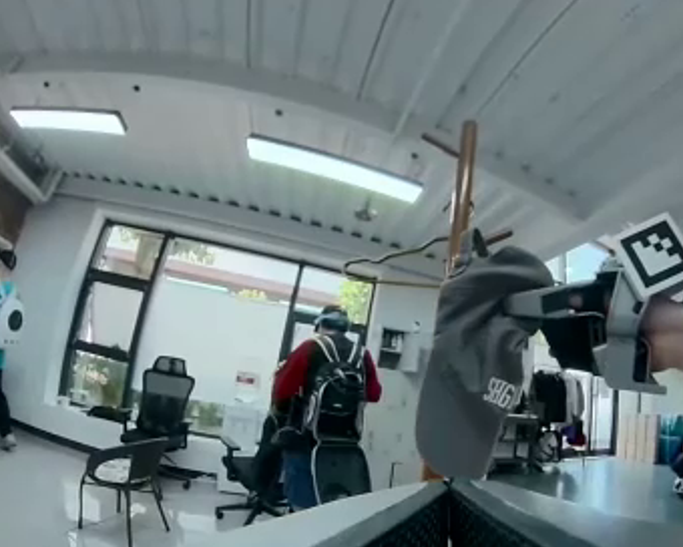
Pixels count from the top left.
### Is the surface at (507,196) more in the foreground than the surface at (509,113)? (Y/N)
N

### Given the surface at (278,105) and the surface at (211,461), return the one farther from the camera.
surface at (211,461)

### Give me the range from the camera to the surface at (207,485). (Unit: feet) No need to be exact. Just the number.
8

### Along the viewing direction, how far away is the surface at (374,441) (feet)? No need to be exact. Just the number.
9

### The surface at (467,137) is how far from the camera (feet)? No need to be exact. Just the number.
2

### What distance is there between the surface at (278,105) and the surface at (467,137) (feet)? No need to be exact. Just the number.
6

